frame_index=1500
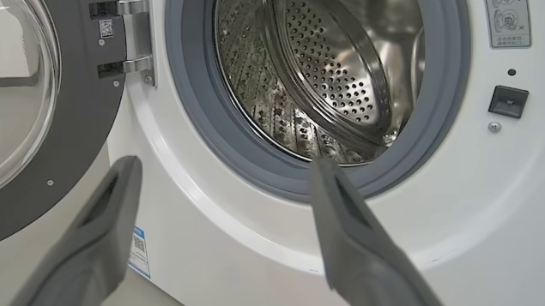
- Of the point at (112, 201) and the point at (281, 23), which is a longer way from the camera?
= point at (281, 23)
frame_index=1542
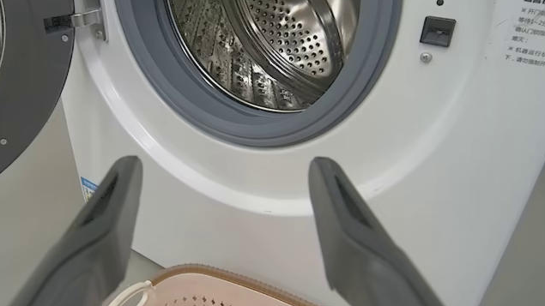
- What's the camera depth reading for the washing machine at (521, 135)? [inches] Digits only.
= 14.2
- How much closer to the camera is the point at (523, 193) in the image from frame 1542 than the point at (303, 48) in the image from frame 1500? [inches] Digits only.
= 18.7
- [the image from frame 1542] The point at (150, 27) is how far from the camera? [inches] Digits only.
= 22.3
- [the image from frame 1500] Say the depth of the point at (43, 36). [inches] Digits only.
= 17.9
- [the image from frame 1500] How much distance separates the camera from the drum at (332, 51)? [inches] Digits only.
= 32.8
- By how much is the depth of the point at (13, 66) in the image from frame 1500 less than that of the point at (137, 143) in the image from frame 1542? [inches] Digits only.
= 6.4
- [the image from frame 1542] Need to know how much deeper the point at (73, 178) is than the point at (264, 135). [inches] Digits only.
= 18.2
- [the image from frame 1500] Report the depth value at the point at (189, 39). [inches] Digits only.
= 21.8
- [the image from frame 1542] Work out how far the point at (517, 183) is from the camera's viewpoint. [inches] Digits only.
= 14.9
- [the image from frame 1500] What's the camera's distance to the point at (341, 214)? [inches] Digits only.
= 3.6
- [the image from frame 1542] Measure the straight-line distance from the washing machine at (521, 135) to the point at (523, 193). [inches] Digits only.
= 2.1
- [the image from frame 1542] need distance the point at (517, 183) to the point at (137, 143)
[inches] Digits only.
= 18.3
